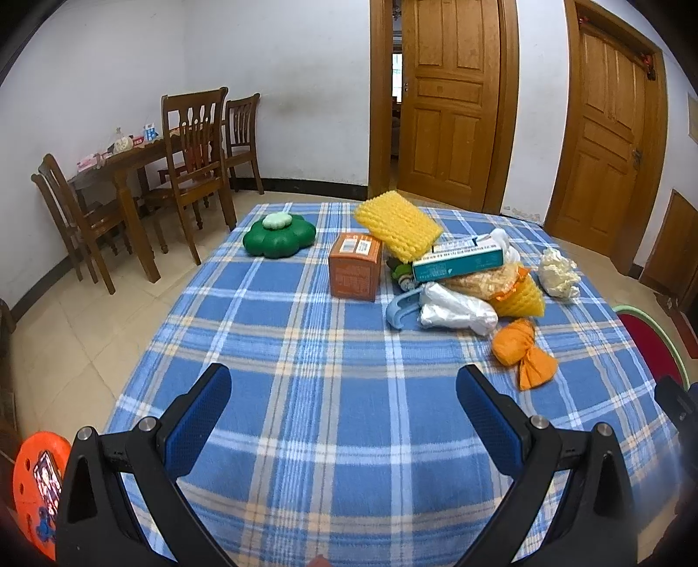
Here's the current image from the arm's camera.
[request] Point (322, 344) — depth? In millimetres, please. Format: JSON
[reply] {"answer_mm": 221}
[request] Point (128, 199) — depth? In millimetres, please. Format: JSON
[reply] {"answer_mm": 908}
[request] Point (217, 221) — depth? In millimetres, please. Format: JSON
[reply] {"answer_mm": 1832}
